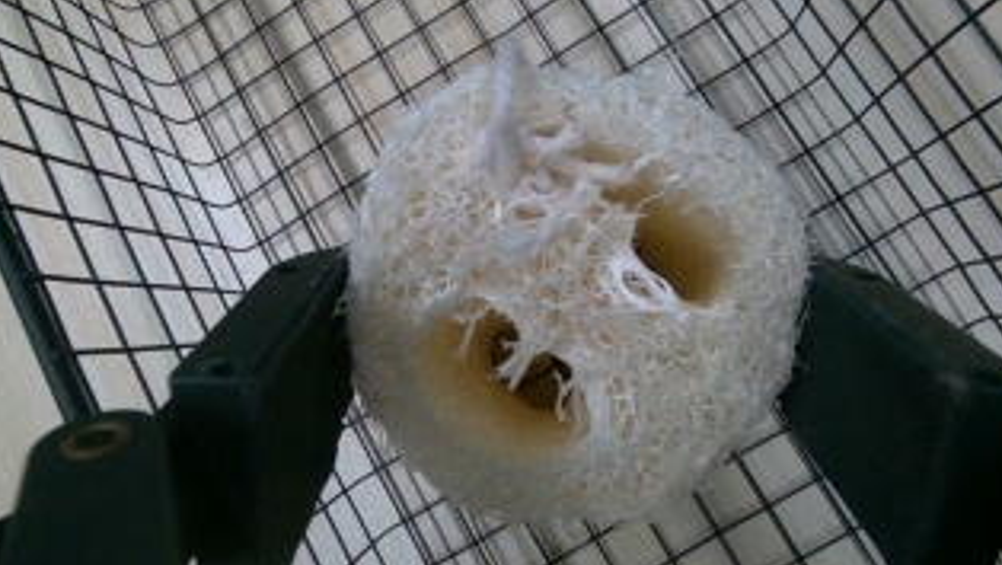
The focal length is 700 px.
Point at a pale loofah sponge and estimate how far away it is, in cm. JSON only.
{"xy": [579, 244], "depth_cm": 7.6}
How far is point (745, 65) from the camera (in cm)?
16.9
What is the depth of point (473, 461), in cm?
7.9
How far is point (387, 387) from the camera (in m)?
0.083
